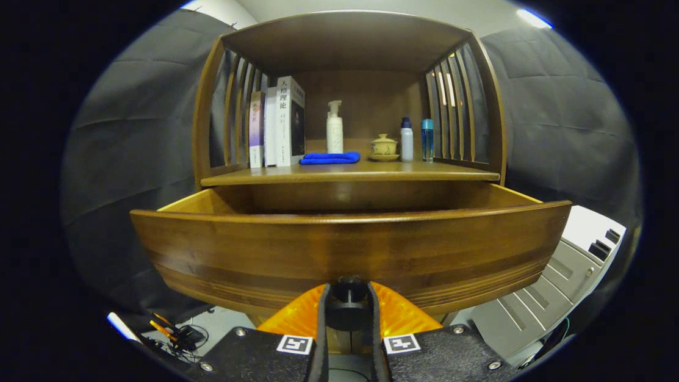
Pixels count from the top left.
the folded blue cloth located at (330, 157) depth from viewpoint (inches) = 18.9
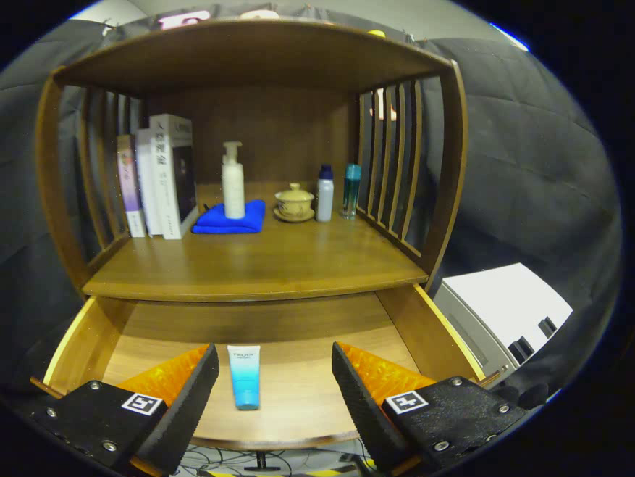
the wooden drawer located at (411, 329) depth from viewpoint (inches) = 12.8
